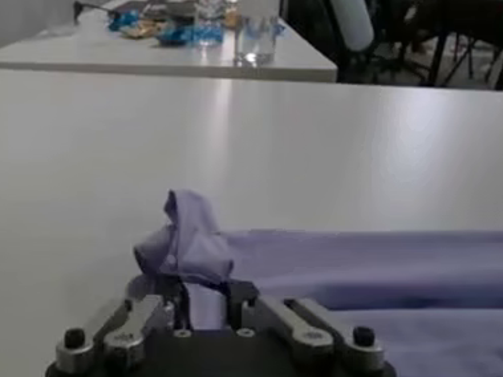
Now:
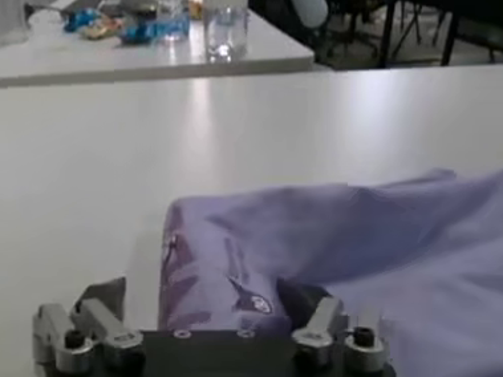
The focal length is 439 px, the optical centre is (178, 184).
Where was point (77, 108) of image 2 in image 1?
[106, 93]
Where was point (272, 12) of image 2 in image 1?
[319, 33]
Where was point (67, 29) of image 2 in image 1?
[110, 28]
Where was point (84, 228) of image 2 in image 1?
[90, 185]
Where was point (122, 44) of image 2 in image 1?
[159, 45]
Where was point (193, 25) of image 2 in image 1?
[226, 33]
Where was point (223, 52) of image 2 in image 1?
[250, 58]
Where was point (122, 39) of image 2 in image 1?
[160, 40]
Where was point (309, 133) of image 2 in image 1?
[310, 132]
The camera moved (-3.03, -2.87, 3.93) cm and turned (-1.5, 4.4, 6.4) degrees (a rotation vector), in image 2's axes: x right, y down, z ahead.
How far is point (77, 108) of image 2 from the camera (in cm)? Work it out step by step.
Match in image 1: (106, 93)
Lens distortion: small
With the camera's turn undone = (106, 93) rotated by (1.5, -4.4, -6.4) degrees = (60, 90)
Disparity in y = 90 - 108 = -18 px
Pixels from centre = 90 - 184 = -94 px
Depth = (focal length × move down - pixels from centre × move ahead) / disparity = (439 × (-2.87) - (-94) × 3.93) / (-18) = (-1259.93 - (-369.42)) / (-18) = -890.51 / (-18) = 49.5 cm
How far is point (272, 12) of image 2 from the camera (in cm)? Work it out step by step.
Match in image 1: (319, 33)
Lens distortion: small
With the camera's turn undone = (319, 33) rotated by (1.5, -4.4, -6.4) degrees = (266, 10)
Disparity in x = 266 - 272 = -6 px, too small to triangulate
Depth ≈ 262.3 cm
